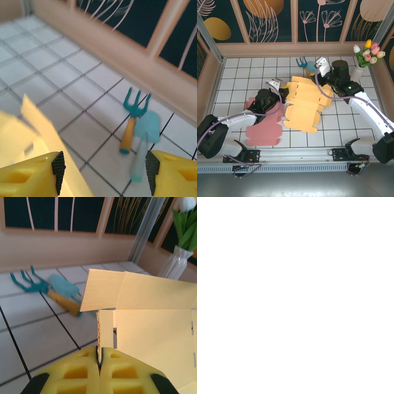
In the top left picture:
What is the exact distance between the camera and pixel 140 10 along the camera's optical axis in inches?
17.58

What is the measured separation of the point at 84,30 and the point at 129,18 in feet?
0.65

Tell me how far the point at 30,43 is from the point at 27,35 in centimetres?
5.5

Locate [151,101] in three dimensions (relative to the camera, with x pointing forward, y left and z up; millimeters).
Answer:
(518, -173, -9)

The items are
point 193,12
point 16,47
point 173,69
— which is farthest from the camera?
point 16,47

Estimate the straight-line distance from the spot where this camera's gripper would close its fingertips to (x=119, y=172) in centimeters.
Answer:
30.7

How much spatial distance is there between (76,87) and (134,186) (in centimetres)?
31.0

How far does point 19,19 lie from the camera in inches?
26.63

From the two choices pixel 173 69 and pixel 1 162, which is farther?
pixel 173 69

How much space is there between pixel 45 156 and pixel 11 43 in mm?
612

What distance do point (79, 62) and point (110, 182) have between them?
1.294ft

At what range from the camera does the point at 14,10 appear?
0.71 metres

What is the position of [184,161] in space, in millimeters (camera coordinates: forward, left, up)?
(73, -39, -29)

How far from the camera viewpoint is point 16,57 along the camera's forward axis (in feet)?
1.76

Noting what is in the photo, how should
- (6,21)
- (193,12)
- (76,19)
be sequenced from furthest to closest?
(6,21)
(76,19)
(193,12)

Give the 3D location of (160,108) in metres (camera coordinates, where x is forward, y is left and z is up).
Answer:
(0.503, -0.194, -0.033)

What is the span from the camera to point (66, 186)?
0.18m

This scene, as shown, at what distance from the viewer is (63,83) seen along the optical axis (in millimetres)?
501

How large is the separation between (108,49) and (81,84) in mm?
178

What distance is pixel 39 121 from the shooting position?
19.3 cm

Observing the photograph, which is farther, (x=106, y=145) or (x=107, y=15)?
(x=107, y=15)

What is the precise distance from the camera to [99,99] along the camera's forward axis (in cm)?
48.7

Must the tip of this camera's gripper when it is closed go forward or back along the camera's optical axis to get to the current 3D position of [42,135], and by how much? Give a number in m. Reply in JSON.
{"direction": "forward", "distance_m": 0.107}

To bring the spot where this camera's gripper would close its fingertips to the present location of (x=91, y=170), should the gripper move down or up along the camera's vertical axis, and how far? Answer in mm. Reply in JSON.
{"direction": "down", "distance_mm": 125}

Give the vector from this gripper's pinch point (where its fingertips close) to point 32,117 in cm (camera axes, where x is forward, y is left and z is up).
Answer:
(10.9, 8.6, 1.1)

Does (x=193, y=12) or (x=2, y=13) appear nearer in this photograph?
(x=193, y=12)

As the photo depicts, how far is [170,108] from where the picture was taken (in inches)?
20.11
